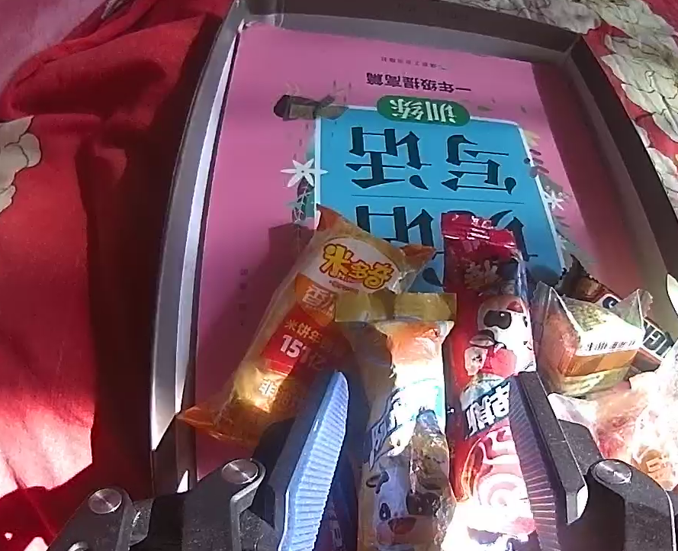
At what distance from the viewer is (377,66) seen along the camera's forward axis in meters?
0.250

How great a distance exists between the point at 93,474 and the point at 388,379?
4.58 inches

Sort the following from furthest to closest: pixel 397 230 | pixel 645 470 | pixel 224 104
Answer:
pixel 224 104, pixel 397 230, pixel 645 470

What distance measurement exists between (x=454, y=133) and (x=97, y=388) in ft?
0.679

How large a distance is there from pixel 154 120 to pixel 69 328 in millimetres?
104

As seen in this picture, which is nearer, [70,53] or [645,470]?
[645,470]

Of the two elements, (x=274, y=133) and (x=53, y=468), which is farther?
(x=274, y=133)

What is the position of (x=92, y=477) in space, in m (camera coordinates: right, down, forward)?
(-0.094, 0.072, 0.145)

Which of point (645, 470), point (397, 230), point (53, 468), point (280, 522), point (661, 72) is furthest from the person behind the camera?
point (661, 72)

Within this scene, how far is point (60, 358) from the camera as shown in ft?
0.546

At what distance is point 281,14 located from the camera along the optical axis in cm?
25.0

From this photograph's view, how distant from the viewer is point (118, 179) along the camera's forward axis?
205 millimetres

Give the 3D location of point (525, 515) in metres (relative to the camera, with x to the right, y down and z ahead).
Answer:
(0.051, 0.072, 0.118)

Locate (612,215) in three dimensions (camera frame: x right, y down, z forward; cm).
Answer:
(14.6, -3.2, 22.1)

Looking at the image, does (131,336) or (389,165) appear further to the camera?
(389,165)

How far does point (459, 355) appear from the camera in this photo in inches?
5.69

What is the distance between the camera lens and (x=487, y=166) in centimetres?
22.6

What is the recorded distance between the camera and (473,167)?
0.224m

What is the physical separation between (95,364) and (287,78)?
0.170 metres

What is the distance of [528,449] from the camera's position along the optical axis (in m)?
0.090

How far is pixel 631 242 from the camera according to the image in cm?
21.4

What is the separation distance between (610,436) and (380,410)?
0.073 metres

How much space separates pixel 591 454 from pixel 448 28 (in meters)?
0.264
